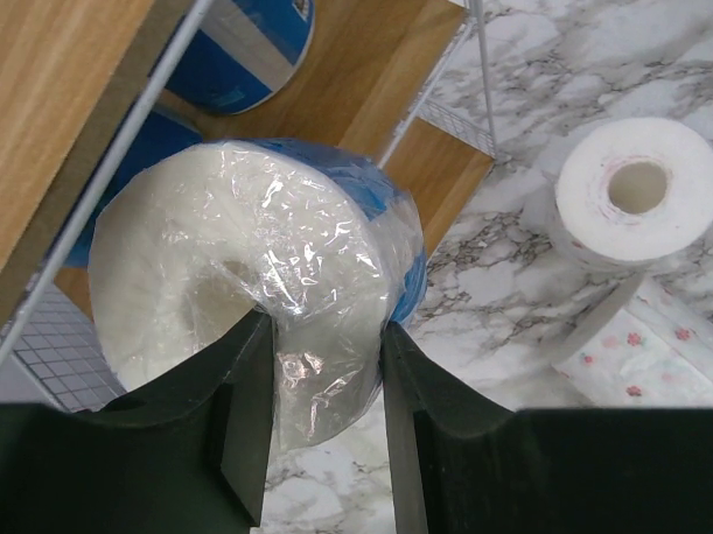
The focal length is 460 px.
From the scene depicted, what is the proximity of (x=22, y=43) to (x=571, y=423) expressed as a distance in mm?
151

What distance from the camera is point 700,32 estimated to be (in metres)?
0.438

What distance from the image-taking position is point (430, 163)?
1.628 ft

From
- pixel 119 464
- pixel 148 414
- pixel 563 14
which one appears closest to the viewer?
pixel 119 464

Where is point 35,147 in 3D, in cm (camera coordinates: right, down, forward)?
(-8.1, -3.0, 11.4)

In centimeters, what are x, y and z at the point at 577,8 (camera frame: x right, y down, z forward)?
(23.0, -26.9, 47.5)

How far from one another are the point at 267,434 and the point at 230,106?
8.37 inches

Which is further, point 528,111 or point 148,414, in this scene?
point 528,111

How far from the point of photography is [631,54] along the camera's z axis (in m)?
0.455

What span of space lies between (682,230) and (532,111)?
0.210 m

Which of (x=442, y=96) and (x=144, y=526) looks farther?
(x=442, y=96)

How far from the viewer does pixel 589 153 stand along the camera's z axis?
0.352 metres

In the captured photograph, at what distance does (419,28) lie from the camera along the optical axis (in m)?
0.258

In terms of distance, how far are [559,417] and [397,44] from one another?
0.862 ft

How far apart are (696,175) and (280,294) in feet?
1.118

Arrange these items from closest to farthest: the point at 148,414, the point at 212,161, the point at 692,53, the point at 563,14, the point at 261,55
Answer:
the point at 148,414
the point at 212,161
the point at 261,55
the point at 692,53
the point at 563,14

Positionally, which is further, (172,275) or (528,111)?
(528,111)

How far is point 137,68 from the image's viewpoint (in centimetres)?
11.2

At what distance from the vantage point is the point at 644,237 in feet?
1.100

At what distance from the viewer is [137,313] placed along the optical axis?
13.8cm

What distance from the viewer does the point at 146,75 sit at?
0.376 feet

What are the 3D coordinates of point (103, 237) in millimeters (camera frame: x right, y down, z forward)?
(-74, -9, 133)

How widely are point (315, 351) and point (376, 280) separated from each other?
0.028m
